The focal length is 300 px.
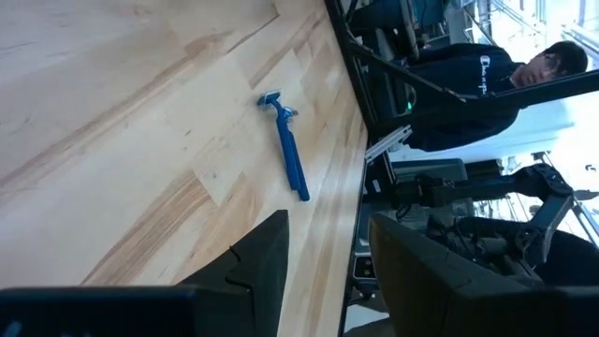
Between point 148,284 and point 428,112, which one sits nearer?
point 148,284

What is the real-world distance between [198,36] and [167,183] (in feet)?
0.336

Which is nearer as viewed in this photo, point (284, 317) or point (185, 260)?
point (185, 260)

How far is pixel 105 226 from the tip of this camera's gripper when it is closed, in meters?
0.107

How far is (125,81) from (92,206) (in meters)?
0.065

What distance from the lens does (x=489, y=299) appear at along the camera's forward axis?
0.156ft

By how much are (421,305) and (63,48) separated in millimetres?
171

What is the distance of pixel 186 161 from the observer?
0.184 meters

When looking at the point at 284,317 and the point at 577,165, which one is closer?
the point at 284,317

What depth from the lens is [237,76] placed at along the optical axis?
233mm

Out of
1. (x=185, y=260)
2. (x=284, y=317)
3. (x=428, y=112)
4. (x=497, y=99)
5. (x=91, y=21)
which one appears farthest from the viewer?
(x=428, y=112)

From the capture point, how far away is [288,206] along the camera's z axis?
27.7 cm

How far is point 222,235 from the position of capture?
0.203 meters

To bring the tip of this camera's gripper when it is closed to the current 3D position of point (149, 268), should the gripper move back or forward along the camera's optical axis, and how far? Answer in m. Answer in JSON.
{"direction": "forward", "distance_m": 0.048}

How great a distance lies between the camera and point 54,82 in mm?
129

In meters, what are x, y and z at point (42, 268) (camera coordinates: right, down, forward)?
(-0.103, 0.038, 0.119)

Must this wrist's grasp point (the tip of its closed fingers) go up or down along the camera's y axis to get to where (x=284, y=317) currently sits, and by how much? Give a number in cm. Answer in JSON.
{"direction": "down", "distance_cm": 10.4}

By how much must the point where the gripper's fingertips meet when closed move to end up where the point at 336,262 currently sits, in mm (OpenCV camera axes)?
(30, 87, 245)

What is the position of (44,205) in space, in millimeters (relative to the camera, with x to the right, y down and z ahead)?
(-105, 14, 122)

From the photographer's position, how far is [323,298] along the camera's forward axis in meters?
0.315

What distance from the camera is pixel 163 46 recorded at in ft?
0.582

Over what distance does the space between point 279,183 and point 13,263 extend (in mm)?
181

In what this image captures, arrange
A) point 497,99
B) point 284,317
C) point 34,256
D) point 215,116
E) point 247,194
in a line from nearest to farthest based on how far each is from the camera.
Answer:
point 34,256
point 215,116
point 247,194
point 284,317
point 497,99

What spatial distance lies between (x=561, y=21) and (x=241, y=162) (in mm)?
3711

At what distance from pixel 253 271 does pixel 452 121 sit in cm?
78.1

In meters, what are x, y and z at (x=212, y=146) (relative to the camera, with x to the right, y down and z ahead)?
(-0.060, -0.017, 0.204)

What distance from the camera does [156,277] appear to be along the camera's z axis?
0.160 m
